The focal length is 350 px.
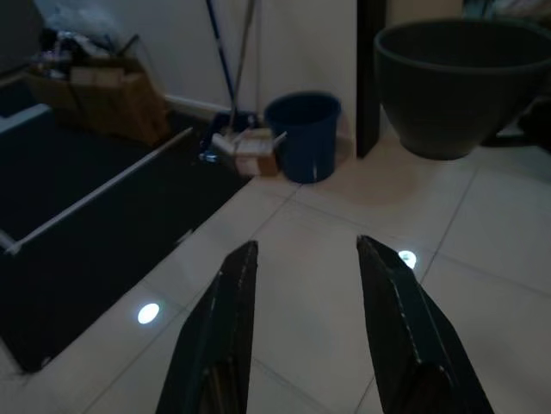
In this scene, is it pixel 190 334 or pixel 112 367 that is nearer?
pixel 190 334

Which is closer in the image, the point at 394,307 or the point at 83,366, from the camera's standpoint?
the point at 394,307

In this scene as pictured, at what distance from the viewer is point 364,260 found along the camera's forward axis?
0.332 ft

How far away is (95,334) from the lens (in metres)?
0.950

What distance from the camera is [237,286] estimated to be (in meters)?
0.082

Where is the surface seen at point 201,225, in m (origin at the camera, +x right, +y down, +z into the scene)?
(-0.257, 0.061, 1.181)

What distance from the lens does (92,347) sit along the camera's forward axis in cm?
92.5

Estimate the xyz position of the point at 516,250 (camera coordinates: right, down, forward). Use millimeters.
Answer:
(627, 113, 920)

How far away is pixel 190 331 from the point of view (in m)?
0.072

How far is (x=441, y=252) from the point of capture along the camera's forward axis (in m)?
0.956

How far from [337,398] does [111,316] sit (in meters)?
0.644

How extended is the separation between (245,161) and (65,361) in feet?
2.664

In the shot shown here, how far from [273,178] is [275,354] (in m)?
0.654

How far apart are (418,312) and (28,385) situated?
44.20 inches

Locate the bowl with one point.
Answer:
(455, 82)

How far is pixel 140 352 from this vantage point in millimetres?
894

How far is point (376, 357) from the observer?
0.084 m
